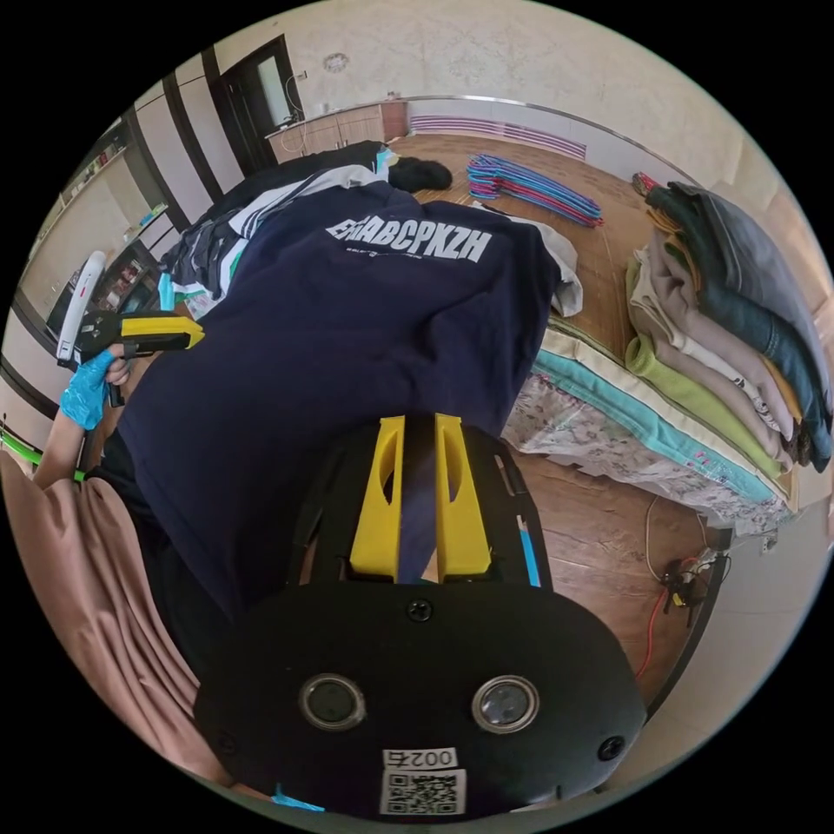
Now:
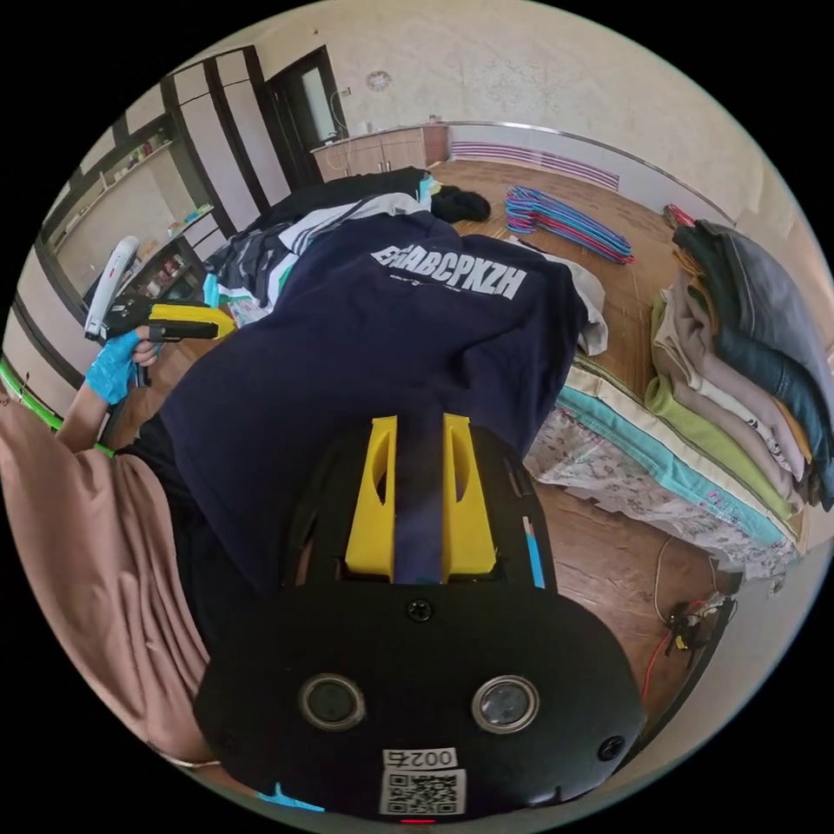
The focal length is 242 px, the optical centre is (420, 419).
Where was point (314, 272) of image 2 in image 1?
[265, 254]
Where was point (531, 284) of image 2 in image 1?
[497, 246]
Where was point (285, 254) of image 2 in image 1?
[235, 240]
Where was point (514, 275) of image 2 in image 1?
[479, 238]
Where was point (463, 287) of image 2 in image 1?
[425, 253]
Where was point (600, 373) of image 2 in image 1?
[577, 334]
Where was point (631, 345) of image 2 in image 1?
[606, 306]
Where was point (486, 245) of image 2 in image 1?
[448, 211]
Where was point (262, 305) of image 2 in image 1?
[216, 296]
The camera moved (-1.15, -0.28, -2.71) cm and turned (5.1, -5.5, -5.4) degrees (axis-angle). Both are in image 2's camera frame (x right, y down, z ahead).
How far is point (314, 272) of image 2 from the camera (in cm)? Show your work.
Match in image 1: (265, 254)
Lens distortion: too large to triangulate
Estimated depth ≈ 43.4 cm
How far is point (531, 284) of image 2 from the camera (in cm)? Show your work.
Match in image 1: (497, 246)
Lens distortion: too large to triangulate
Estimated depth ≈ 37.5 cm
